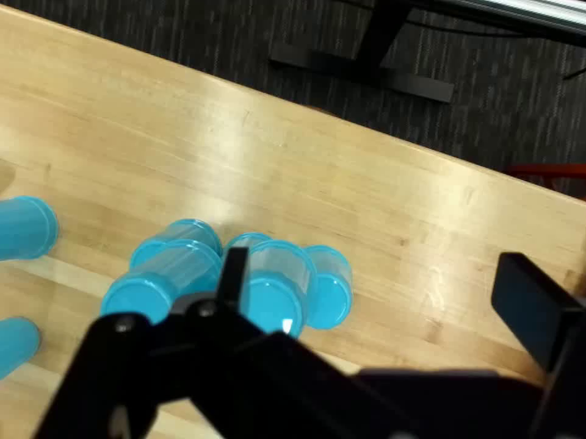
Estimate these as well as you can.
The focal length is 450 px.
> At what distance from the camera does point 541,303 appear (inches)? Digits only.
5.2
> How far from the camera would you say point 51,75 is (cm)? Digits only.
52.4
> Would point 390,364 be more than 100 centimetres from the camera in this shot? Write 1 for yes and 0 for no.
0
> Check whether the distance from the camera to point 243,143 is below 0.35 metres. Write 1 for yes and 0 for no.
0
